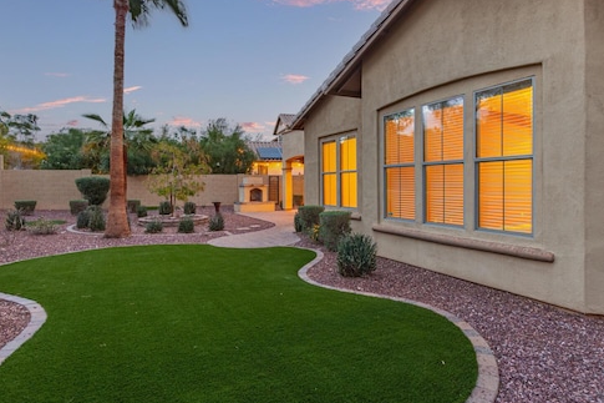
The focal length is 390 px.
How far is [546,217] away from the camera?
5.19 metres

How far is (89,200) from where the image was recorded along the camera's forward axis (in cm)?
2160

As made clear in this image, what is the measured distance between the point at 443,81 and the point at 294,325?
4.75 meters

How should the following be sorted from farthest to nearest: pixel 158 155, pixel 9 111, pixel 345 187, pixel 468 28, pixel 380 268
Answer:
pixel 9 111
pixel 158 155
pixel 345 187
pixel 380 268
pixel 468 28

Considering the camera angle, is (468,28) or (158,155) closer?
(468,28)

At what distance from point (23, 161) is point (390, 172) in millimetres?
34212

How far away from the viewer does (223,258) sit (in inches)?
356

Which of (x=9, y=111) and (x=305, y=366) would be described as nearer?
(x=305, y=366)

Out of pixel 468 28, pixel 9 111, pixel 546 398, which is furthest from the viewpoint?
pixel 9 111

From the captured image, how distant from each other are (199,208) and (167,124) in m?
19.5

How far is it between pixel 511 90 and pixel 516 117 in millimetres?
422

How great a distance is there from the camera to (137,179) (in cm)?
2577

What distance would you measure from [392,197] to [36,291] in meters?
6.78

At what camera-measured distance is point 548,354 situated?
12.9ft

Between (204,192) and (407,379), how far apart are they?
24736 mm

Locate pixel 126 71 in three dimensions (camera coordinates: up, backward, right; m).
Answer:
(4.22, -12.71, -5.68)

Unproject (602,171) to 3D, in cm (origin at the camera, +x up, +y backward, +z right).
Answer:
(37, -468, 370)

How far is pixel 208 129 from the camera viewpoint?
1502 inches

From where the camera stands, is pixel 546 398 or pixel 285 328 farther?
pixel 285 328

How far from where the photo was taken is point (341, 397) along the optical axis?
10.2ft

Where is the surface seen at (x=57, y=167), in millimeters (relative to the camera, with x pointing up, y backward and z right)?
(2491, -28944, -17757)

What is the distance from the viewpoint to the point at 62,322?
4975mm

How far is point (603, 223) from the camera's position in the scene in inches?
185
